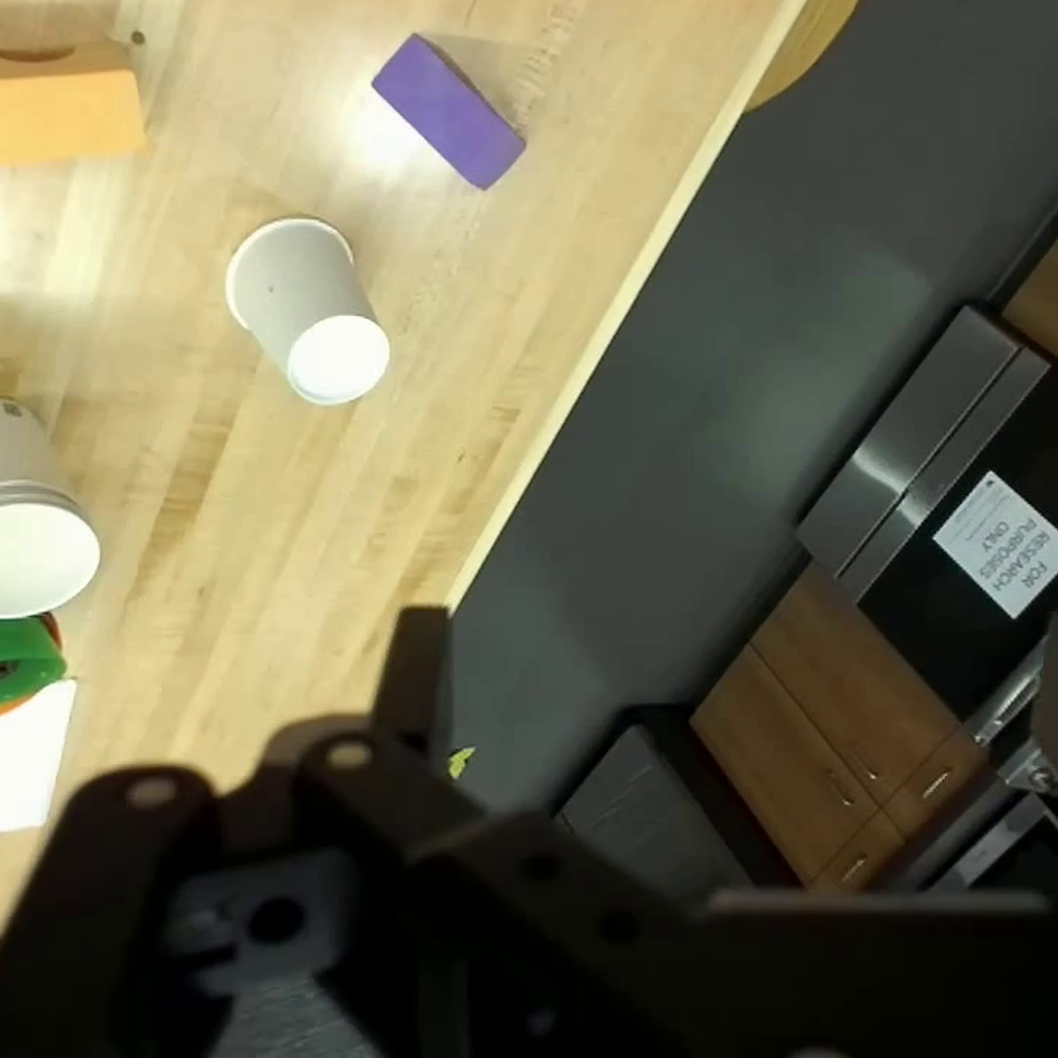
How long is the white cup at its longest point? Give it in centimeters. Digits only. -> 11.5
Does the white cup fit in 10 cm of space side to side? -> Yep.
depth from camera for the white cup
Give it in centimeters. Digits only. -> 57.6
